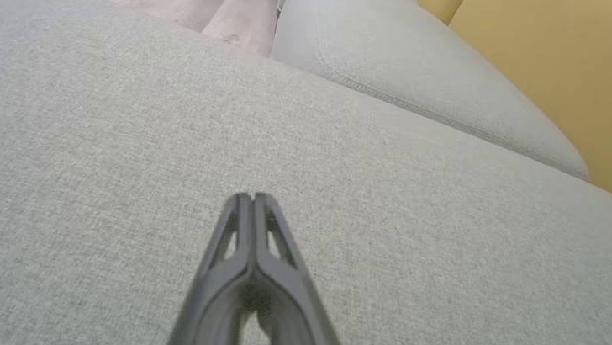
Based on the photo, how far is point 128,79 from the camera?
0.286 m

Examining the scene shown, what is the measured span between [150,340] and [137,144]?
121 millimetres

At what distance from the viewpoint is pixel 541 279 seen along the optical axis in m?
0.290

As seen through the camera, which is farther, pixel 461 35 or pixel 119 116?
pixel 461 35

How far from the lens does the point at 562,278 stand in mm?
301

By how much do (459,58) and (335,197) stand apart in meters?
0.797

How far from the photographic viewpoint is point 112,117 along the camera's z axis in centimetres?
24.2

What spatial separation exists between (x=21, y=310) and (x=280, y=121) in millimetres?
220

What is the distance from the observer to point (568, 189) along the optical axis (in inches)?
18.36

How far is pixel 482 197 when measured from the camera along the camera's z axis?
1.145ft

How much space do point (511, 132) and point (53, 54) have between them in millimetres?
681

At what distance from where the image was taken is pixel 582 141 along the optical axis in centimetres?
87.4

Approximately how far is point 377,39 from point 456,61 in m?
0.205

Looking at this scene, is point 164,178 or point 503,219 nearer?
point 164,178

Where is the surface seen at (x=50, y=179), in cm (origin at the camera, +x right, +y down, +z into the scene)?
(-12.6, 0.3, 18.8)

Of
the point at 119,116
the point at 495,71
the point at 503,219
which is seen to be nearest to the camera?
the point at 119,116

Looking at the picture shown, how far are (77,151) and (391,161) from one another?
0.230 m

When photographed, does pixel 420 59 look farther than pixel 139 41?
Yes

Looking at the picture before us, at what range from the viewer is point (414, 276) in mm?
242

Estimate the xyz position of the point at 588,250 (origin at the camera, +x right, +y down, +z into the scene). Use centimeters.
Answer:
(22.3, 6.2, 35.2)

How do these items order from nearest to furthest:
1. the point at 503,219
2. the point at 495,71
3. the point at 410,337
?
the point at 410,337
the point at 503,219
the point at 495,71

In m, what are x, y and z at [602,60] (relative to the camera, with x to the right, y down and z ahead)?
(0.605, -0.231, 0.908)

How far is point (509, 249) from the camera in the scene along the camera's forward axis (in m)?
0.303
